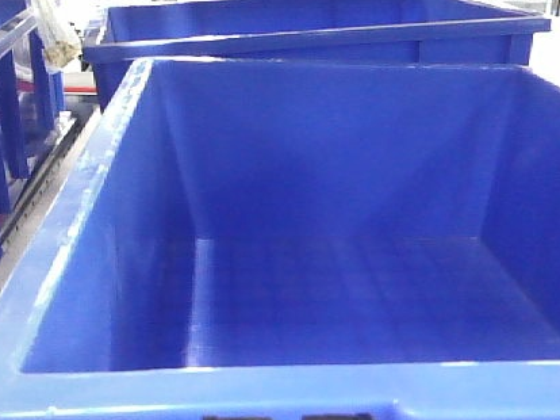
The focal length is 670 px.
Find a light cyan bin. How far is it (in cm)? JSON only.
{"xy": [271, 35], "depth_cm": 65.4}
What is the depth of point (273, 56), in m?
0.663
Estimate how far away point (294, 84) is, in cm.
59.3
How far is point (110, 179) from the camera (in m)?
0.343
